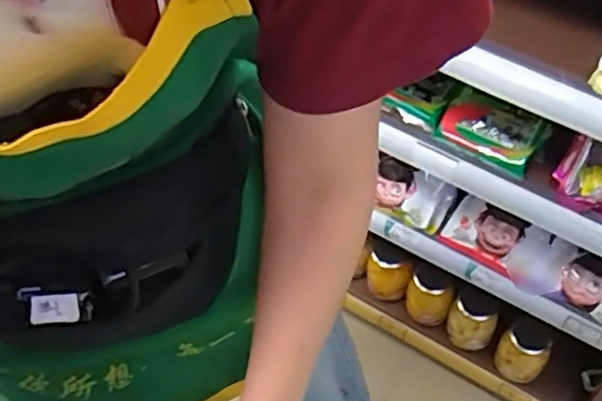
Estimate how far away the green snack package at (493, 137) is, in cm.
91.1
